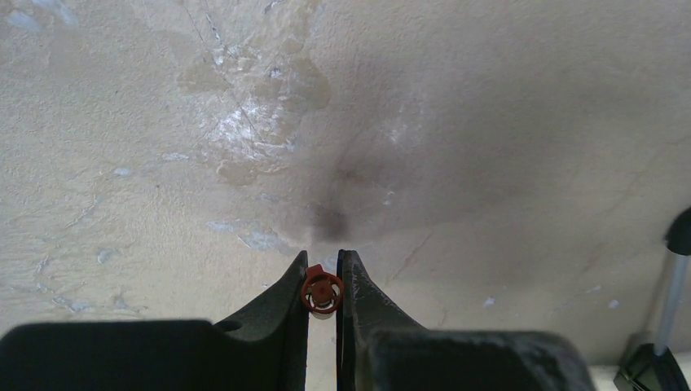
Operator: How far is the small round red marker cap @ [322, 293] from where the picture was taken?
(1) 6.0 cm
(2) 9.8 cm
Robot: (2)
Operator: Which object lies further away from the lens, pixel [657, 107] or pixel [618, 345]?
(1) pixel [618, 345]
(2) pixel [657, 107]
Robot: (1)
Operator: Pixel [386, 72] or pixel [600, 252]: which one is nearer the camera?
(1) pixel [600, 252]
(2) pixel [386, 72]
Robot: (2)
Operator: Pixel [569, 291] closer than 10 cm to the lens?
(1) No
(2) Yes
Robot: (1)
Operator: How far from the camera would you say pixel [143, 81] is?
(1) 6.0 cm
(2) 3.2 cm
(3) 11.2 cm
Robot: (3)
